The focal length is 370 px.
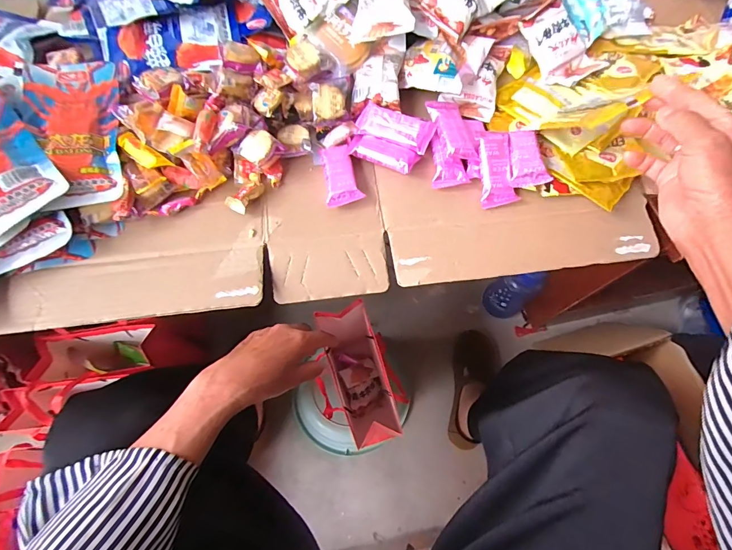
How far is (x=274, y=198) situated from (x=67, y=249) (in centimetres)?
23.5

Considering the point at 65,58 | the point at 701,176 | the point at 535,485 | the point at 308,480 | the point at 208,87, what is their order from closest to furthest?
the point at 701,176, the point at 535,485, the point at 208,87, the point at 65,58, the point at 308,480

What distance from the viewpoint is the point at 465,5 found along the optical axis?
0.461 meters

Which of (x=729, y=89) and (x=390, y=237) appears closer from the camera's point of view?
(x=390, y=237)

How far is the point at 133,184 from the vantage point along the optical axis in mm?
421

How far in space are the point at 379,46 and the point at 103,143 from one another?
370 mm

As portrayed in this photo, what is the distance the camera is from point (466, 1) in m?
0.460

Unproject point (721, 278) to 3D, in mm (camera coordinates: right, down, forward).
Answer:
(259, 3, 263)

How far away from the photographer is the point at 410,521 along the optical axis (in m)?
0.728

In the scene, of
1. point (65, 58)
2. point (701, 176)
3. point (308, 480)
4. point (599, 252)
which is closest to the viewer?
point (701, 176)

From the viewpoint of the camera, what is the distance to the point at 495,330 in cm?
89.3

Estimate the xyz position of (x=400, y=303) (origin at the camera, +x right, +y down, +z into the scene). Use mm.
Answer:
(88, 71, 906)

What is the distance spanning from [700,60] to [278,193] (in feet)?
2.027

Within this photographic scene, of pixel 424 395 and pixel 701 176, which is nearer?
pixel 701 176

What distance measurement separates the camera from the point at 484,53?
0.491 metres

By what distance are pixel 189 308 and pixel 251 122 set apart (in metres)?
0.234

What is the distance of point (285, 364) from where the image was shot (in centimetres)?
38.0

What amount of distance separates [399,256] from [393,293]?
47.6 cm

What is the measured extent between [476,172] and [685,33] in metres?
0.456

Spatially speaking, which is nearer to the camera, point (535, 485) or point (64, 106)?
point (535, 485)

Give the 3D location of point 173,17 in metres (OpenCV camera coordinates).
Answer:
(-0.255, -0.341, 0.494)

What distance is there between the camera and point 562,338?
2.475ft

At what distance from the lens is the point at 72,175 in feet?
1.404
